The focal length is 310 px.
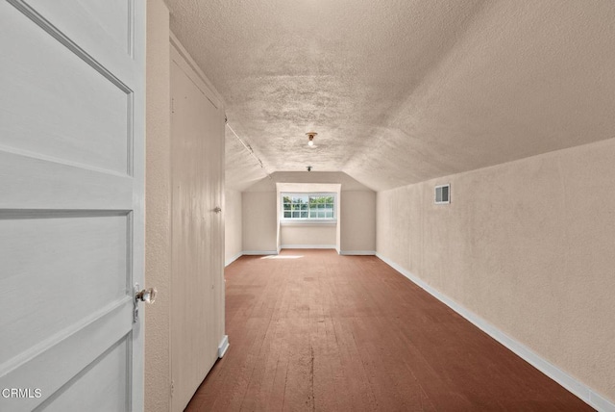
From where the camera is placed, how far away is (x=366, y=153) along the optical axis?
4.70 metres

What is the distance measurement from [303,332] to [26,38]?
2995 mm

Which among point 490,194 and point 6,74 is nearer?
point 6,74

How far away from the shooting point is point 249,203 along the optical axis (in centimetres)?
835

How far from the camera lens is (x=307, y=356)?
2582mm

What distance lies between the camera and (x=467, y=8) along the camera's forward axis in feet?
4.47

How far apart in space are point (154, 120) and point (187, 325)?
1191 mm

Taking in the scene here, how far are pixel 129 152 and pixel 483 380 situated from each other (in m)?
2.58

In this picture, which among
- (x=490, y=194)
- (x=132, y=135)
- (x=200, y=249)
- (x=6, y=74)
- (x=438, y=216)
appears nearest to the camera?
(x=6, y=74)

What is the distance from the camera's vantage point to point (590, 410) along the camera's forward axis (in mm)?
1881

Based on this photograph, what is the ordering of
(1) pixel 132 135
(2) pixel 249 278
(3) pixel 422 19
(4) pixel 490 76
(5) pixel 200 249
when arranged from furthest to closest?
(2) pixel 249 278 > (5) pixel 200 249 > (4) pixel 490 76 > (3) pixel 422 19 > (1) pixel 132 135

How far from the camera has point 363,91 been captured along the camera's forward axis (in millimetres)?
2383

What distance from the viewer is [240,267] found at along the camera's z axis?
650 centimetres

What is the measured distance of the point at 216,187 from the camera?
2506 millimetres

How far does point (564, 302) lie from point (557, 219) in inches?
22.0

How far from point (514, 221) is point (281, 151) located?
3.18 meters

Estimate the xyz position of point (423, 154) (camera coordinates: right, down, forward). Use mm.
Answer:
(1324, -588, 3600)

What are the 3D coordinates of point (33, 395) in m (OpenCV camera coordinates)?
(-0.49, 0.33, 0.56)

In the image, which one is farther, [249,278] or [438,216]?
[249,278]

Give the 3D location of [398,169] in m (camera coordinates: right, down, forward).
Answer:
(1.37, -0.54, 4.75)

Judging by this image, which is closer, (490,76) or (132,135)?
(132,135)

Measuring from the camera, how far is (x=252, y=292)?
4.56 metres

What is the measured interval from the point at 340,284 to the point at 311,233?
4366mm
